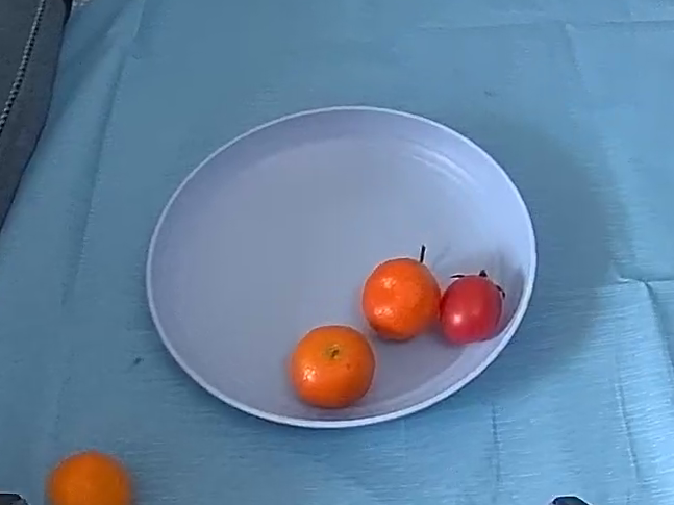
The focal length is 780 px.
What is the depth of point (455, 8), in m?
0.502
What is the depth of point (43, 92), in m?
0.525
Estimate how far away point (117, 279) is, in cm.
42.1
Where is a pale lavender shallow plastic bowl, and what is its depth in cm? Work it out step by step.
Location: (274, 204)
Endpoints: (146, 295), (535, 240)
Apparent span = √((535 - 146)² + (295 - 240)²) = 393 px
Real span ≈ 19.7 cm
Depth = focal length · real span / apparent span = 780 · 19.7 / 393 = 39.1 cm
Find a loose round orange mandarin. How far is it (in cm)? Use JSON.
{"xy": [90, 491], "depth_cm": 33.2}
